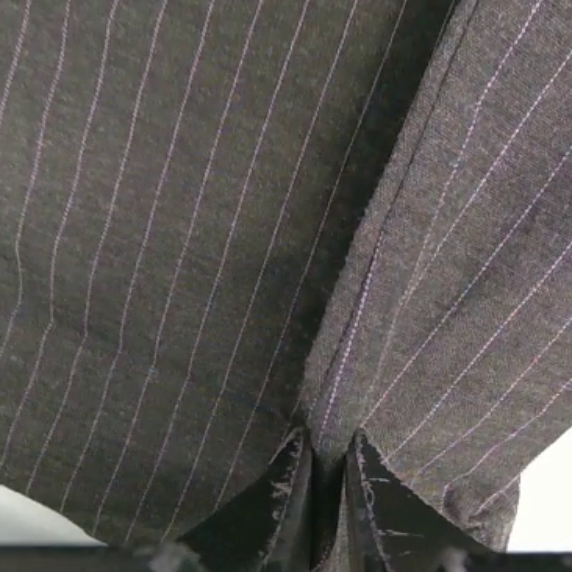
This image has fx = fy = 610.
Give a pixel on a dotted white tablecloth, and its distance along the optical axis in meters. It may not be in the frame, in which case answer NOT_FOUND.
NOT_FOUND

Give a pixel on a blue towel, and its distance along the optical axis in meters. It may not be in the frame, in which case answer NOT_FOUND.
NOT_FOUND

